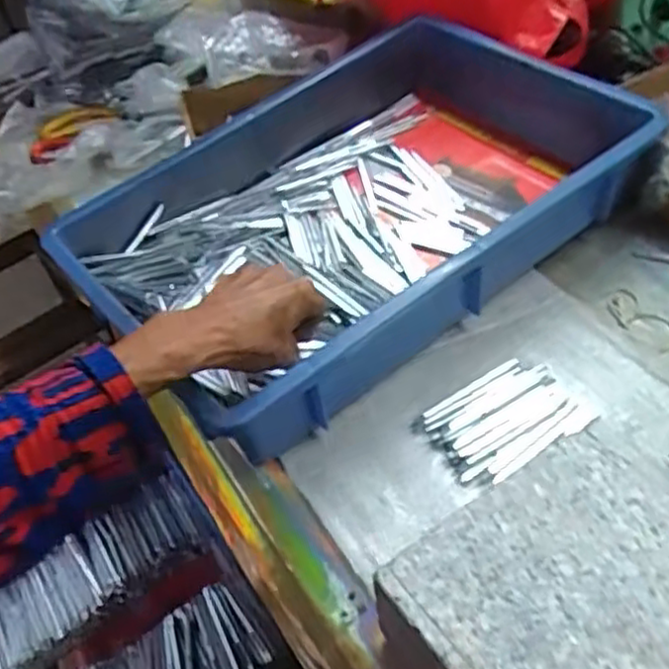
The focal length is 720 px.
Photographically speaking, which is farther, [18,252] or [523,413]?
[18,252]

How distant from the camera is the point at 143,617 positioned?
2.380ft

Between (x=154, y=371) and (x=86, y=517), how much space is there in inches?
16.58

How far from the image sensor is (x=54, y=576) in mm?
724

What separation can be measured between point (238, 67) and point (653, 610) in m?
0.64

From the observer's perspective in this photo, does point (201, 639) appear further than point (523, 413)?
Yes

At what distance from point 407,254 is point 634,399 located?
8.60 inches

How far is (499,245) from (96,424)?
0.29 m

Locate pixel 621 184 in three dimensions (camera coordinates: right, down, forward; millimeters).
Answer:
(234, -122, 588)

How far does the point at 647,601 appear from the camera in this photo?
0.32 meters

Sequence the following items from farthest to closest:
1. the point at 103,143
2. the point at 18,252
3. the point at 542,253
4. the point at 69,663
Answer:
the point at 18,252 > the point at 103,143 > the point at 69,663 > the point at 542,253

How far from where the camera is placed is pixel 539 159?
2.242 ft

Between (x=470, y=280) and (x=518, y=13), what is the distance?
37.0 cm

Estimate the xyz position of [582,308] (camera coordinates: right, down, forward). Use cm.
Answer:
(19.2, -2.0, 55.8)

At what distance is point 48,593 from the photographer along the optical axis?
2.350 feet

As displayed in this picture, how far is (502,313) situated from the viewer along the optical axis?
1.817 ft

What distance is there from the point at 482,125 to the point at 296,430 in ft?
1.28

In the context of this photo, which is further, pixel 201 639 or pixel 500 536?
pixel 201 639

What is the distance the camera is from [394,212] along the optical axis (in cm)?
63.5

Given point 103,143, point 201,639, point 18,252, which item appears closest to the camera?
point 201,639

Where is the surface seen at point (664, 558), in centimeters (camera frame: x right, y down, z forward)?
(15.2, 10.3, 33.0)

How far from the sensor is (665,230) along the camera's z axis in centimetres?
59.3

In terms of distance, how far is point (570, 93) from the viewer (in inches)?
26.04
